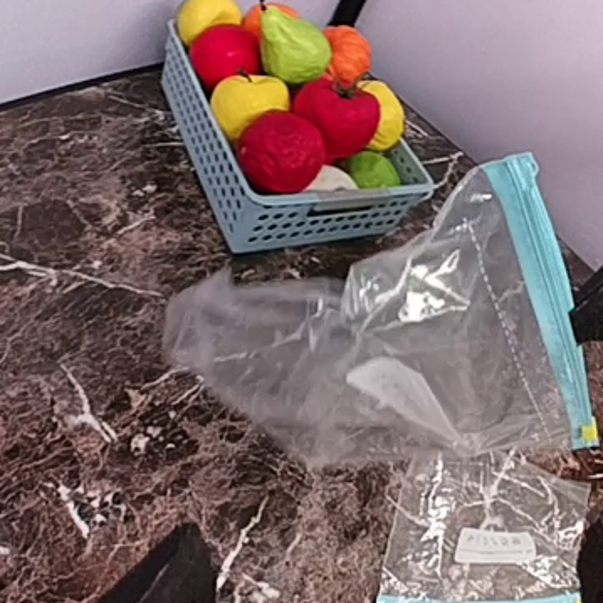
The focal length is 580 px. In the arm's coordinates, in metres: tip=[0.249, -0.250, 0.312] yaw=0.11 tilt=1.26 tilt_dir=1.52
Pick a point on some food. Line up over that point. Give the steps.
Food: at (340, 116)
Going straight down, the gripper lands: below the picture
Gap right in the picture: about 0.032 m
Gap up in the picture: about 0.407 m
Picture right, in the arm's axes = (cos(yaw), sin(yaw)) = (cos(0.11), sin(0.11)) = (0.994, 0.110)
Picture up, in the arm's axes = (-sin(yaw), cos(yaw)) = (-0.110, 0.994)
Move = gap right * picture right + gap up * picture up = 0.032 * (0.994, 0.110) + 0.407 * (-0.110, 0.994) = (-0.013, 0.408) m
New position = tip + move = (0.249, -0.250) + (-0.013, 0.408) = (0.236, 0.158) m
Length of the move = sqrt((-0.013)^2 + 0.408^2) = 0.408 m
Lined up before moving (within 0.02 m)? 0.408 >= 0.02, so no
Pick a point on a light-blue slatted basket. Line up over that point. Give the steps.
Light-blue slatted basket: at (303, 217)
Going straight down, the gripper lands: below the picture
Gap right in the picture: about 0.034 m
Gap up in the picture: about 0.361 m
Picture right, in the arm's axes = (cos(yaw), sin(yaw)) = (cos(0.11), sin(0.11)) = (0.994, 0.110)
Picture up, in the arm's axes = (-sin(yaw), cos(yaw)) = (-0.110, 0.994)
Move = gap right * picture right + gap up * picture up = 0.034 * (0.994, 0.110) + 0.361 * (-0.110, 0.994) = (-0.006, 0.363) m
New position = tip + move = (0.249, -0.250) + (-0.006, 0.363) = (0.243, 0.113) m
Length of the move = sqrt((-0.006)^2 + 0.363^2) = 0.363 m
Lined up before moving (within 0.02 m)? 0.363 >= 0.02, so no
